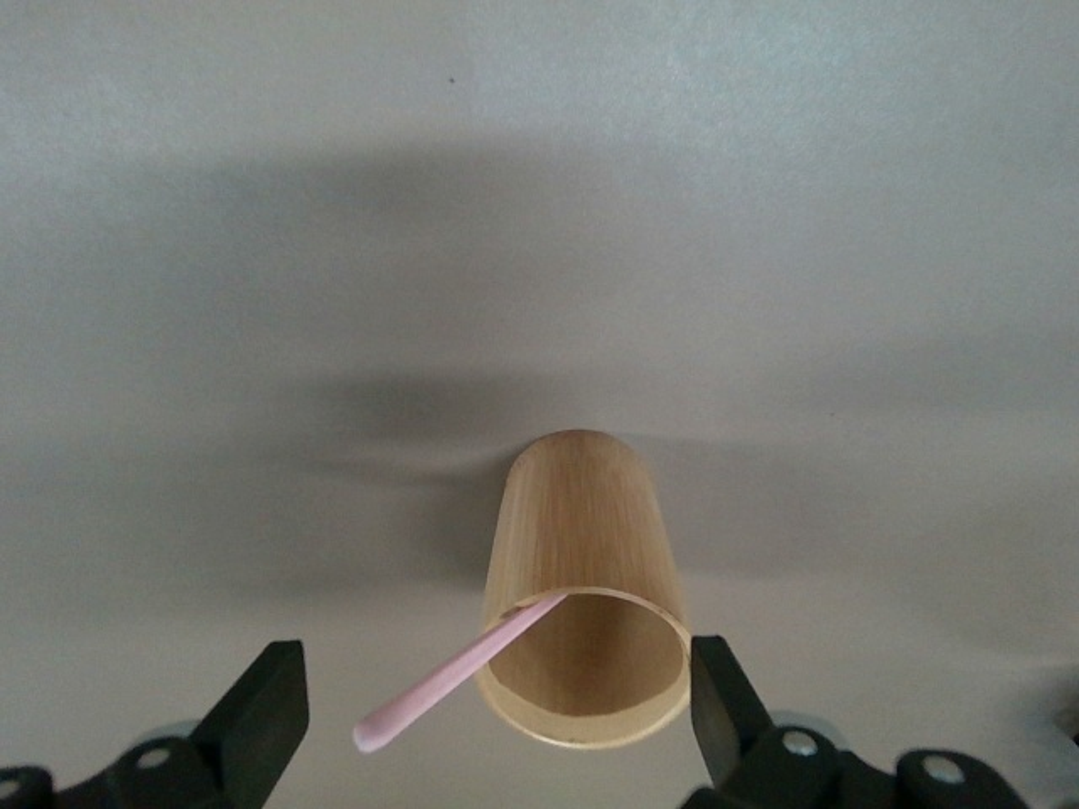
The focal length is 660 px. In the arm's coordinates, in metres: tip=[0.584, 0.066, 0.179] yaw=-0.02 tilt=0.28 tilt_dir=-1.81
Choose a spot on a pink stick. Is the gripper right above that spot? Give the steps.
Pink stick: pixel (388, 720)
Where the gripper would land: (539, 392)
Offset right in the picture ≈ -0.025 m
Offset up in the picture ≈ -0.009 m
Picture right, in the arm's axes = (cos(yaw), sin(yaw)) = (cos(-0.02), sin(-0.02)) = (1.000, -0.020)
Picture up, in the arm's axes = (-sin(yaw), cos(yaw)) = (0.020, 1.000)
Move = offset right × picture right + offset up × picture up = -0.025 × (1.000, -0.020) + (-0.009) × (0.020, 1.000) = (-0.025, -0.008) m
Target = tip + move = (0.584, 0.066) + (-0.025, -0.008) = (0.559, 0.058) m
Length of the move = √((-0.025)² + (-0.008)²) = 0.026 m
Lined up (within 0.02 m)? 0.026 ≥ 0.02, so no
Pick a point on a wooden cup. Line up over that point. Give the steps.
Wooden cup: pixel (560, 504)
Where the gripper would land: (539, 392)
Offset right in the picture ≈ 0.012 m
Offset up in the picture ≈ -0.024 m
Picture right, in the arm's axes = (cos(yaw), sin(yaw)) = (cos(-0.02), sin(-0.02)) = (1.000, -0.020)
Picture up, in the arm's axes = (-sin(yaw), cos(yaw)) = (0.020, 1.000)
Move = offset right × picture right + offset up × picture up = 0.012 × (1.000, -0.020) + (-0.024) × (0.020, 1.000) = (0.012, -0.024) m
Target = tip + move = (0.584, 0.066) + (0.012, -0.024) = (0.596, 0.042) m
Length of the move = √(0.012² + (-0.024)²) = 0.027 m
Lined up to begin with (within 0.02 m)? 0.027 ≥ 0.02, so no
